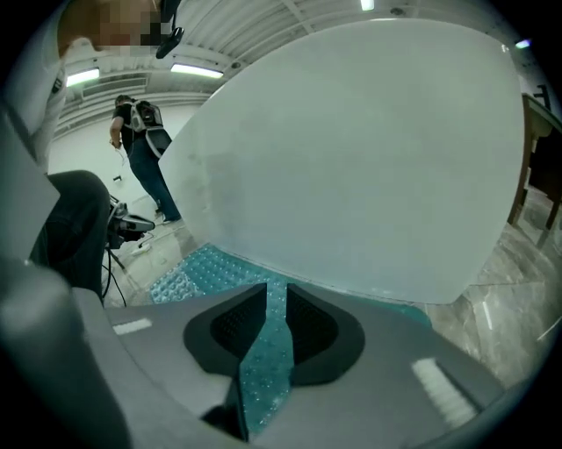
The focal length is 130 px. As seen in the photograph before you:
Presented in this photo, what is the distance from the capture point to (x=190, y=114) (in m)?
2.59
